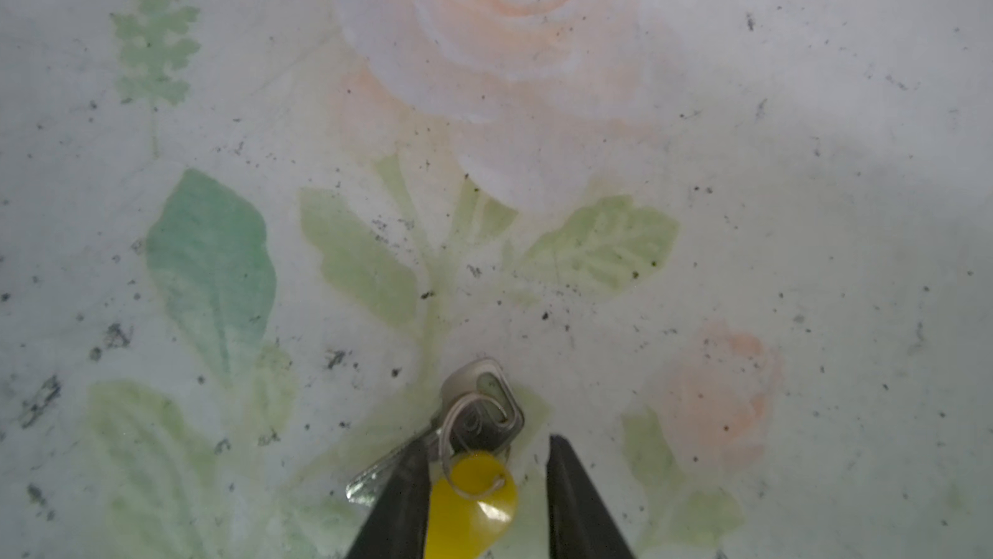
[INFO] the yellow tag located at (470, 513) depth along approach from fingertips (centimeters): 0.6
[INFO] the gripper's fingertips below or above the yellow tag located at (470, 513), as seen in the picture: above
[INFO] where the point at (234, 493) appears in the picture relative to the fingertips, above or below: below
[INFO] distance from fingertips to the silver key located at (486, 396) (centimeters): 3.1
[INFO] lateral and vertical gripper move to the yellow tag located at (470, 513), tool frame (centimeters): left: 0.3; down: 2.7
